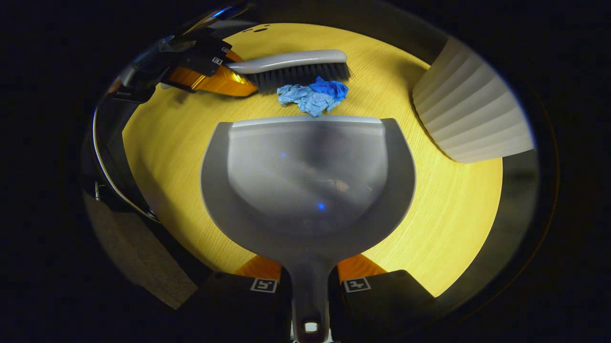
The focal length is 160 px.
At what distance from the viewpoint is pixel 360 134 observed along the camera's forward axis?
165 mm

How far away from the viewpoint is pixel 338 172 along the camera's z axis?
0.536 feet

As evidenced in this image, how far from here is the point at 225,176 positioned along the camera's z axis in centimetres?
15.4

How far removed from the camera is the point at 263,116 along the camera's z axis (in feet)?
0.64

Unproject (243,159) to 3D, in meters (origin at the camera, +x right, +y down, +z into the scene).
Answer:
(-0.073, -0.020, 0.166)

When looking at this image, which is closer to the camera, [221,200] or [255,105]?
[221,200]

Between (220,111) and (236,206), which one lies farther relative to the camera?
(220,111)

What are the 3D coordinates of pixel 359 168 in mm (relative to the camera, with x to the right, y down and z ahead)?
(59, -9, 162)

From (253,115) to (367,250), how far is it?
26.0cm

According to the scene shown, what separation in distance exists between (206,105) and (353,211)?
0.982 ft

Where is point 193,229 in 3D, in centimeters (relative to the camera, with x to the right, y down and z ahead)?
(-17.0, 9.2, 16.9)

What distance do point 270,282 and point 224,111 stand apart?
0.834 feet

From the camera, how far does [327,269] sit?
0.287 ft

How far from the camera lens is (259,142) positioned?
0.556 feet

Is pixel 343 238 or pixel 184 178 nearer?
pixel 343 238

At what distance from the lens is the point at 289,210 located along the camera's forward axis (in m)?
0.15

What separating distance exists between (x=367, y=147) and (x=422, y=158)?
10.3 centimetres

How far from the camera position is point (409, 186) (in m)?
0.12

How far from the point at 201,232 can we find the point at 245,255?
0.253ft

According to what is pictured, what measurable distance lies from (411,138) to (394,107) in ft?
0.21

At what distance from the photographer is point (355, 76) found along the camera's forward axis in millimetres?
205
